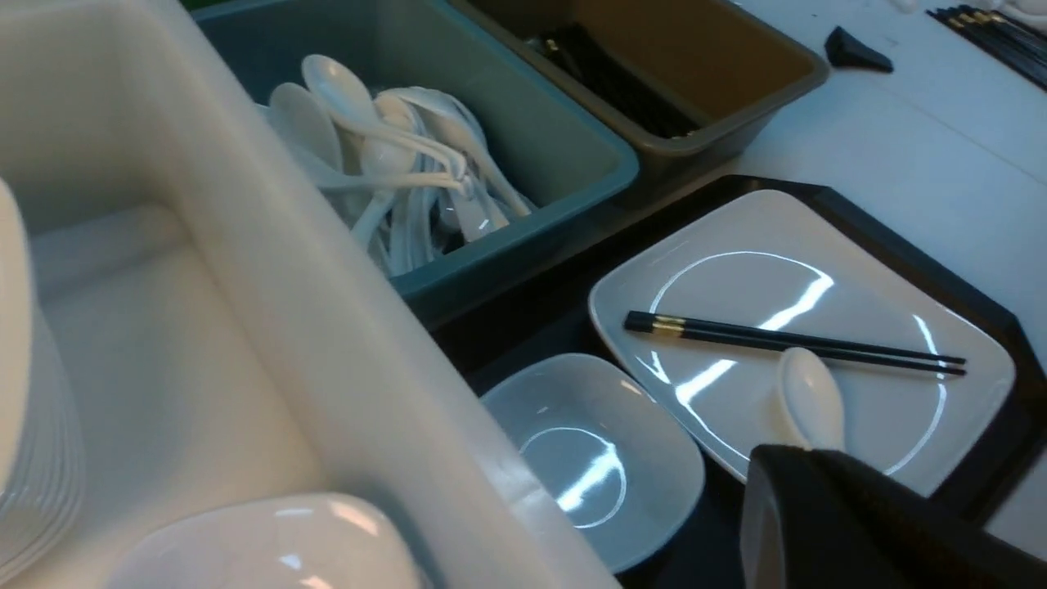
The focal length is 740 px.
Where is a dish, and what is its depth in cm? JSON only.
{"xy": [612, 456], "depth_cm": 44.8}
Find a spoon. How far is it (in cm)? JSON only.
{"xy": [808, 391], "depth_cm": 48.1}
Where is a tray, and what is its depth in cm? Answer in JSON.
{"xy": [540, 317], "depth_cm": 51.9}
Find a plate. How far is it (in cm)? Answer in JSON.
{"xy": [761, 268], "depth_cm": 58.0}
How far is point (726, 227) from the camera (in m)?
0.591
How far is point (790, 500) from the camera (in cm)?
9.4
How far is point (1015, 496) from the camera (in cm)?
48.4
